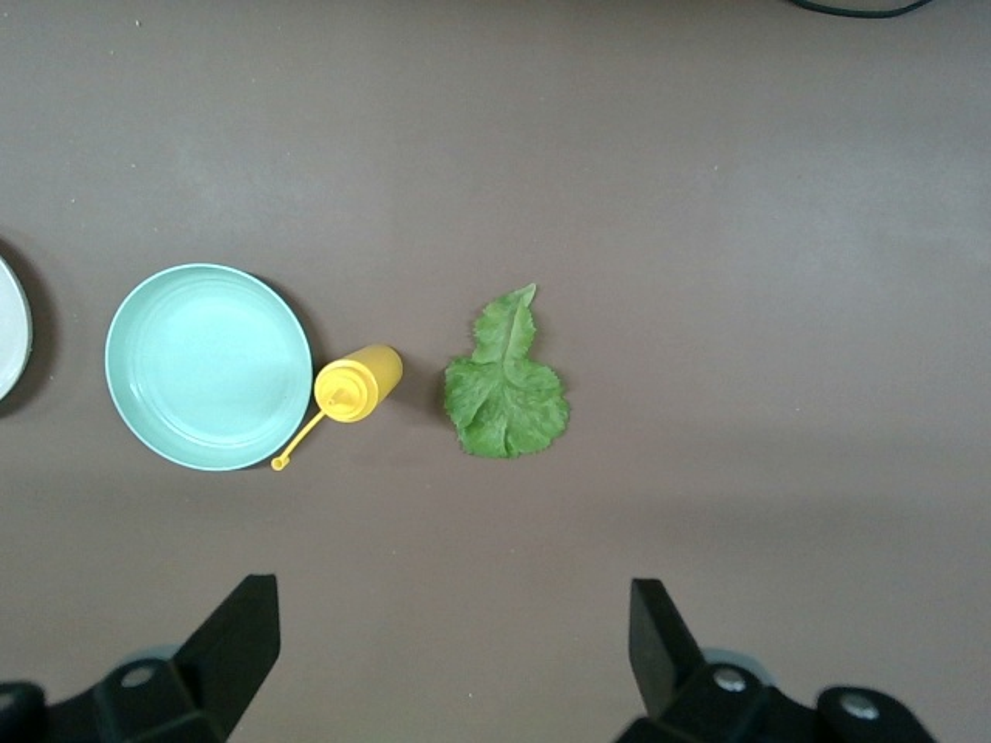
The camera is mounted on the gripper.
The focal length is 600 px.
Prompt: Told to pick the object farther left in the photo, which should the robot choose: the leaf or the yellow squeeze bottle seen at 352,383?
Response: the yellow squeeze bottle

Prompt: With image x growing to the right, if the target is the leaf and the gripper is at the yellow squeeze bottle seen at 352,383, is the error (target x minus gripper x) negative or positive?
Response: positive

